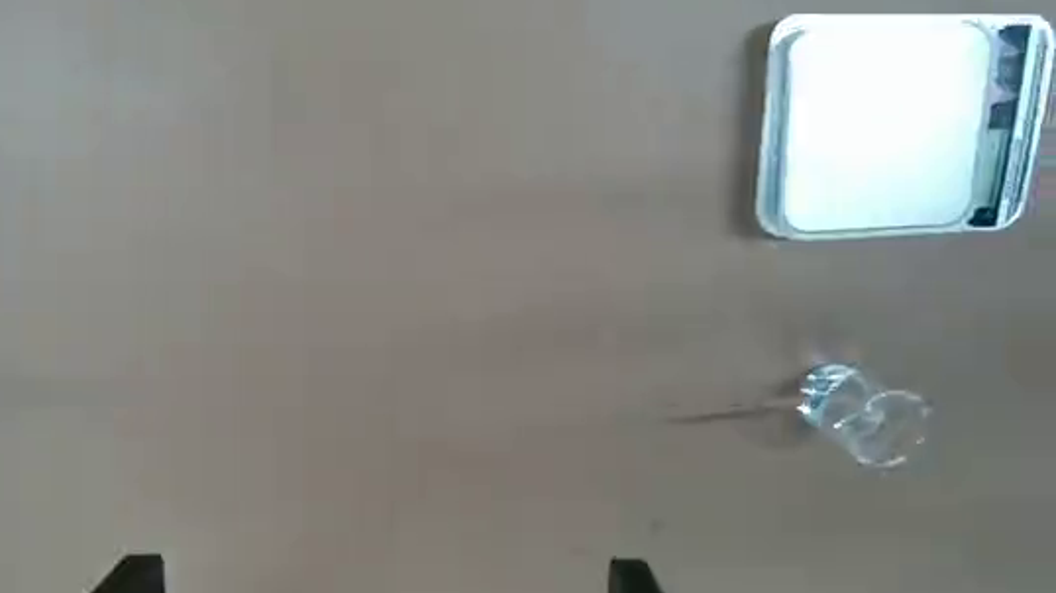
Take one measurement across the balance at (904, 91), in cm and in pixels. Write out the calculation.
Actual size ≈ 14.7 cm
Endpoints: (904, 14), (904, 234)
Apparent size = 234 - 14 = 220 px
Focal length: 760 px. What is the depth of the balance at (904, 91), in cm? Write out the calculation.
Depth = focal length * actual size / apparent size = 760 * 14.7 / 220 = 50.8 cm
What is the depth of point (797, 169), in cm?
51.4
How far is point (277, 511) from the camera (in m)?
0.58
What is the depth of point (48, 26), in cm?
48.4
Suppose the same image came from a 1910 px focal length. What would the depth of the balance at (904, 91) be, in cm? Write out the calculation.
Depth = focal length * actual size / apparent size = 1910 * 14.7 / 220 = 127.6 cm
